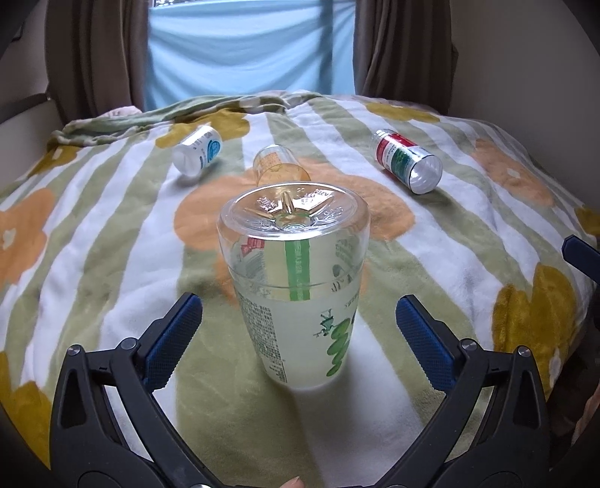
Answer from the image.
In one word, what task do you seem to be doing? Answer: Grasping
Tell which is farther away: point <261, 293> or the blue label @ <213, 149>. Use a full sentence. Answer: When point <261, 293> and the blue label @ <213, 149> are compared by camera distance, the farther is the blue label @ <213, 149>.
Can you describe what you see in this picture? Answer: A gripper with blue pads is open around an upside-down clear plastic container on a striped, flower-patterned bedspread, with a few more containers lying behind it and a curtained window in the background.
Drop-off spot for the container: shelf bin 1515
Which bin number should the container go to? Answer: The container should go to bin 1515.
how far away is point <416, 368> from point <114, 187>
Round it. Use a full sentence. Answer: The Euclidean distance from point <114, 187> to point <416, 368> measures 0.49 m.
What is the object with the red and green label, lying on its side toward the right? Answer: It is a clear plastic bottle or jar.
